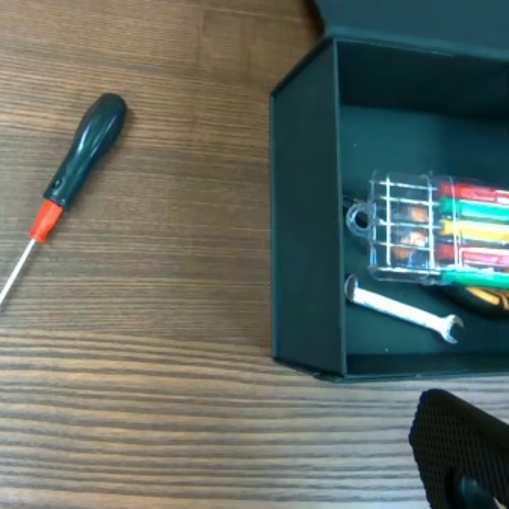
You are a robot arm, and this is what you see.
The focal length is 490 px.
To get closer to the lid, which way should the gripper slide sideways in the camera's view, right or left?
Right.

Should someone who says the lid appears right of the gripper in the wrist camera view be corrected?
No.

